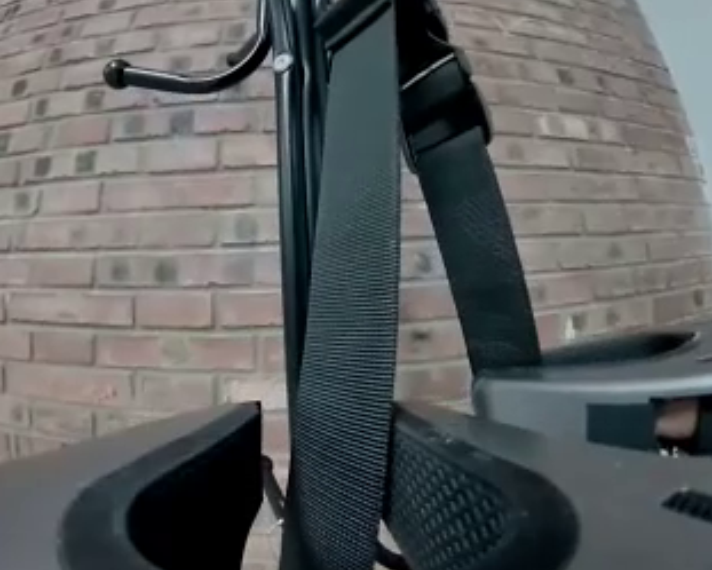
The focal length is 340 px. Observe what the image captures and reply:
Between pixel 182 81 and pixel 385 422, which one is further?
pixel 182 81

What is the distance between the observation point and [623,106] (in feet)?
1.93

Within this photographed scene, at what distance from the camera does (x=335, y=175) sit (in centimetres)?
11.7

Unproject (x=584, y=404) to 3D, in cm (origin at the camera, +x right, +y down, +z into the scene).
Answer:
(7.4, 4.0, 10.2)

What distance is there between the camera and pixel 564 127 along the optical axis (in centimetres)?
55.5

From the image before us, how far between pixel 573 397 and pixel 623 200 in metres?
0.67

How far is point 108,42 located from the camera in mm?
429

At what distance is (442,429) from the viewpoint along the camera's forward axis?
0.288 feet

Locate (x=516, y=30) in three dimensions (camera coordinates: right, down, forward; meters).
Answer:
(0.337, -0.495, 0.555)

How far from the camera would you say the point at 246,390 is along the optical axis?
1.485 feet

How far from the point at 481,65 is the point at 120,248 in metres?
0.68

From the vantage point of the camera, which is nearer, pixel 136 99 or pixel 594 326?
pixel 136 99

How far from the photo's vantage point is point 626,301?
557 millimetres

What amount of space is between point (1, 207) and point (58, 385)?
317 millimetres

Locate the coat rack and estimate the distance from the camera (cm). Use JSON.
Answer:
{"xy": [291, 1], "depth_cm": 15.5}

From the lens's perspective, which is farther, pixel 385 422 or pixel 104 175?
pixel 104 175

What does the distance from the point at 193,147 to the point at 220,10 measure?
0.28 m

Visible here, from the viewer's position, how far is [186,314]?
44.3 cm
